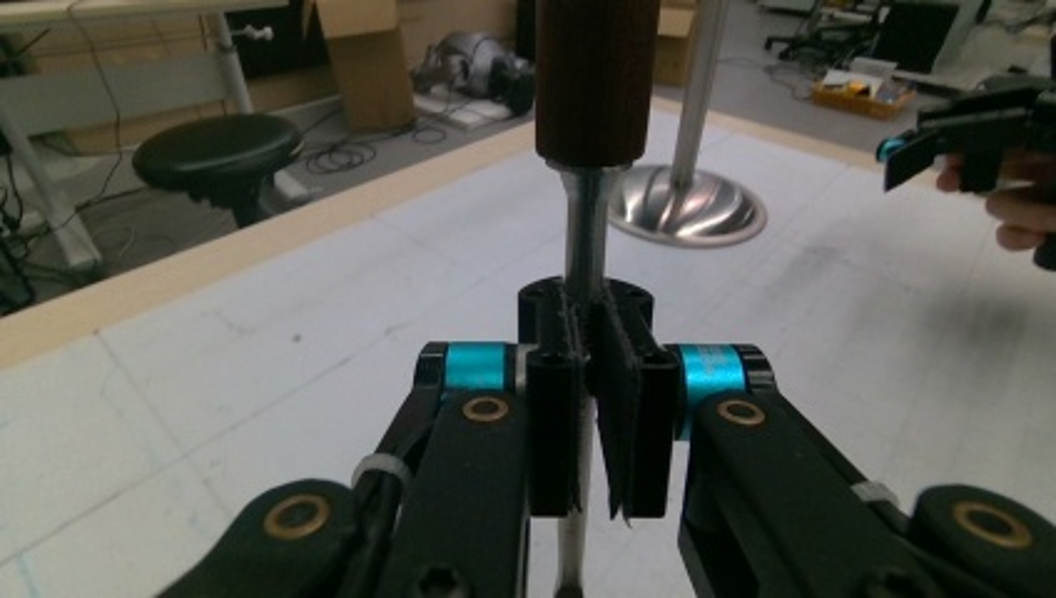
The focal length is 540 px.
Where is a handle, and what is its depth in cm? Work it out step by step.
Pixel: (596, 33)
Edges: (536, 83), (651, 83)
Size in the image = 651 - 536 = 115 px
Real size ≈ 1.8 cm
Depth = focal length · real size / size in the image = 540 · 1.8 / 115 = 8.5 cm
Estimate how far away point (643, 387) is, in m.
0.08
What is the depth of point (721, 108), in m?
2.65
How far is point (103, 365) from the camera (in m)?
0.30
